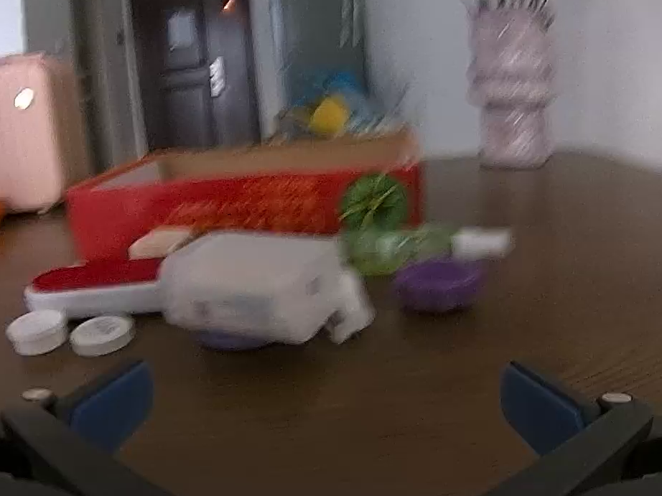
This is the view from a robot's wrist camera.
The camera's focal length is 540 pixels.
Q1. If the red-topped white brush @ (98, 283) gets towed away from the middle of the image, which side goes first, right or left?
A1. Left.

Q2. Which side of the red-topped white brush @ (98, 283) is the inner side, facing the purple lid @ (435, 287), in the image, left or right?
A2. Right.

